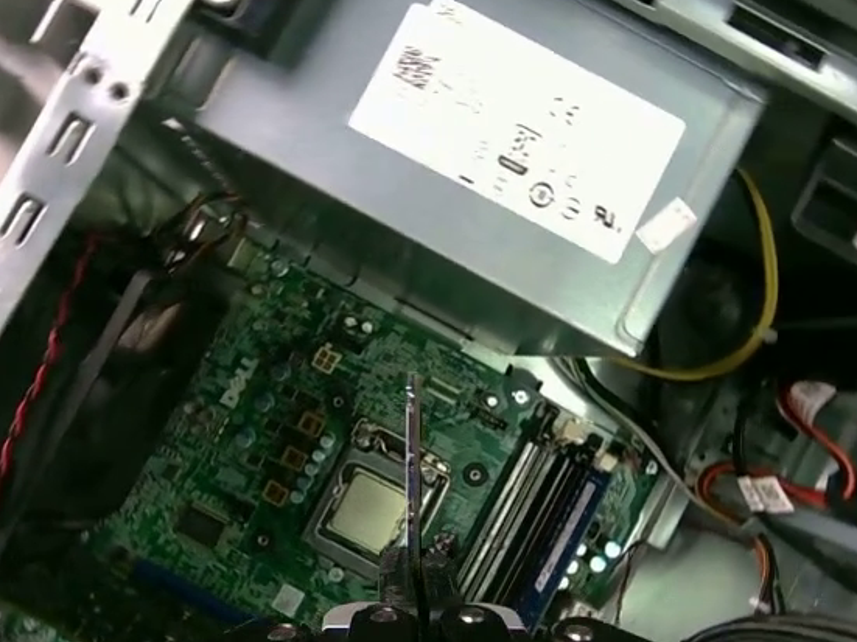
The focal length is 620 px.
Q1. Split the photo with one vertical cut so the large white label at <467, 98> and the small white sticker at <675, 219> land in different parts: is the small white sticker at <675, 219> in the right or left part?
A1. Right.

Q2. If the large white label at <467, 98> were slid straight toward the small white sticker at <675, 219>, would it move right or left across the image?
A2. Right.

